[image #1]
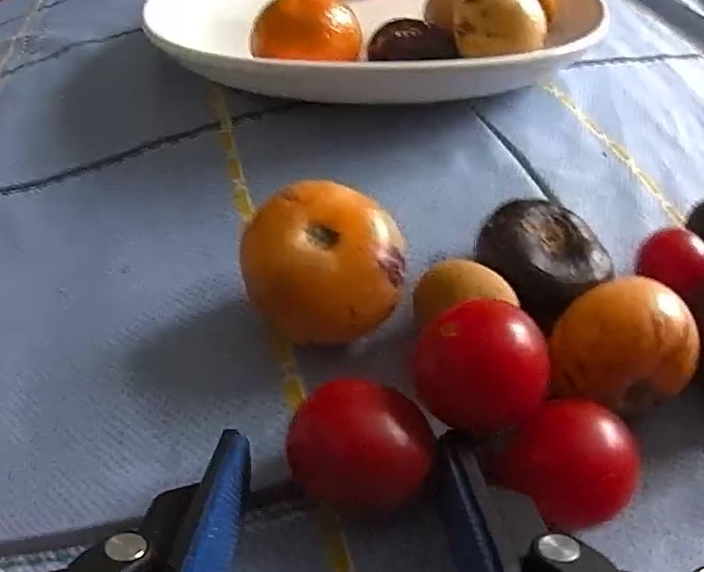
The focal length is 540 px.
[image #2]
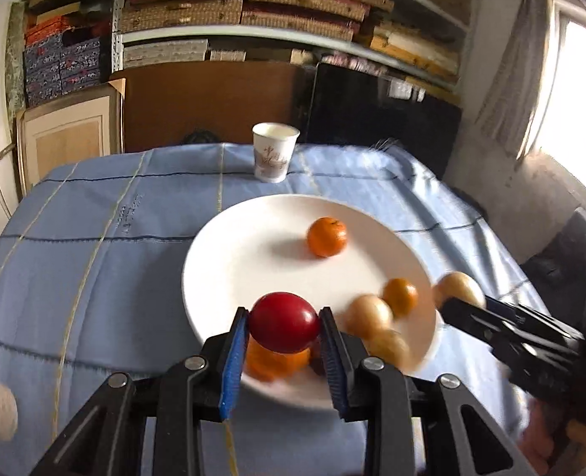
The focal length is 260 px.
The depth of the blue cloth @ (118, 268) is 235 millimetres.
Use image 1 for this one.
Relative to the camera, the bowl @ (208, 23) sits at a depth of 282 millimetres.
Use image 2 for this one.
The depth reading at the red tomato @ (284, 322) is 105 millimetres.
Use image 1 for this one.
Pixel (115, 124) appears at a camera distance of 238 millimetres.
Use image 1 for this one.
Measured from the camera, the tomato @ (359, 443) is 104 millimetres away.
